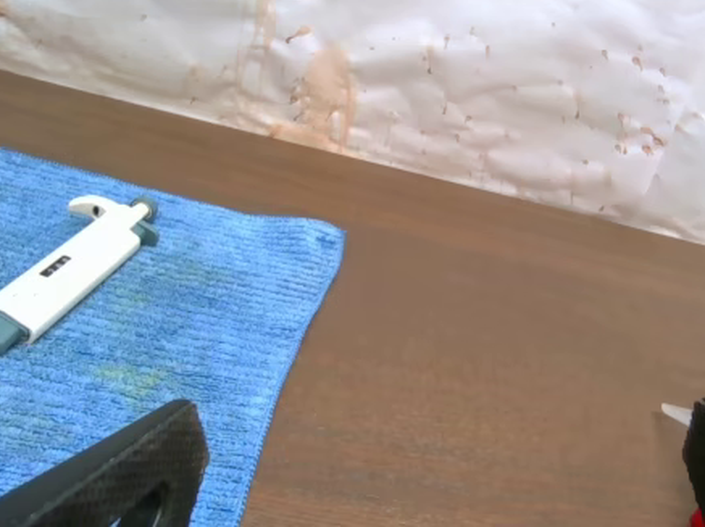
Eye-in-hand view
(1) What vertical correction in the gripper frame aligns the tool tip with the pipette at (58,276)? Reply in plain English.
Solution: In the gripper's frame, the vertical correction needed to align with the pipette at (58,276) is 8.2cm down.
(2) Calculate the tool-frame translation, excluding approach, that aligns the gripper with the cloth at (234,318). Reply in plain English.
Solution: The sideways and vertical offset from the gripper's axis to the cloth at (234,318) is 14.1cm to the left and 12.2cm down.
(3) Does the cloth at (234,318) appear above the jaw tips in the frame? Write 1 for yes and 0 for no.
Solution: 1.
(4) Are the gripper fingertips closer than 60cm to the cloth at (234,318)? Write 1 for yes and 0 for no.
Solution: 1
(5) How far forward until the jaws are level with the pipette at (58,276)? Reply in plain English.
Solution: Along where the gripper points, the separation between its tips and the pipette at (58,276) is 17.8cm.
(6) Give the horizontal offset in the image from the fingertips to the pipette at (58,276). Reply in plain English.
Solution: The side offset from the fingertips to the pipette at (58,276) works out to 23.2cm to the left.
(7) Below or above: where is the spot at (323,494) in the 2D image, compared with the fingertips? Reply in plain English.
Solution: In the 2D image, the spot at (323,494) is below the fingertips.
